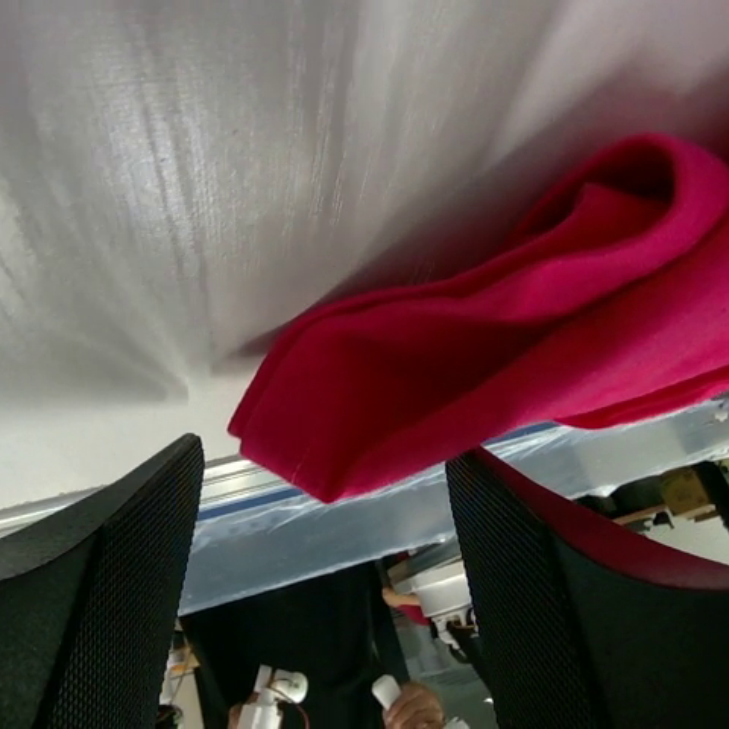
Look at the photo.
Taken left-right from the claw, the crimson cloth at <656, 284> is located 2.3 in right.
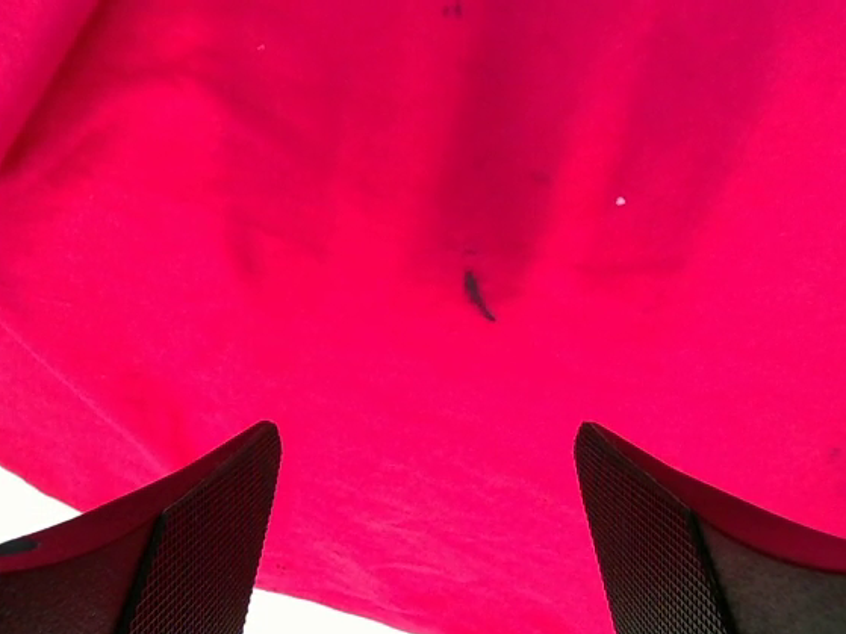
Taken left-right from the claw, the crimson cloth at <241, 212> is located 2.2 in left.
